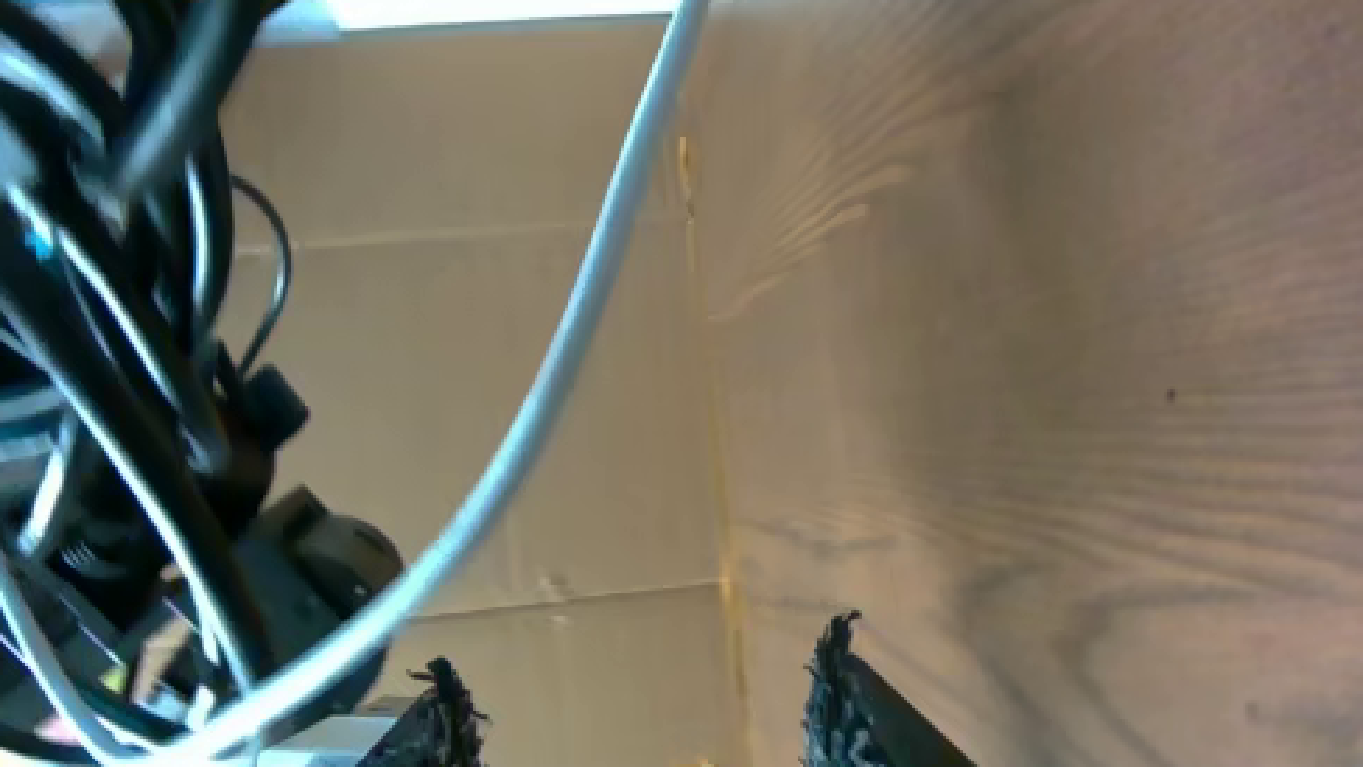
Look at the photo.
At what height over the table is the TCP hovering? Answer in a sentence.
The fingertips are 19.2cm off the table.

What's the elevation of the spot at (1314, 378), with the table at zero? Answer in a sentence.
Measured up from the table, the spot at (1314, 378) is at 0.0cm.

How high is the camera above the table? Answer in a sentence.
The camera is 19.7cm above the table.

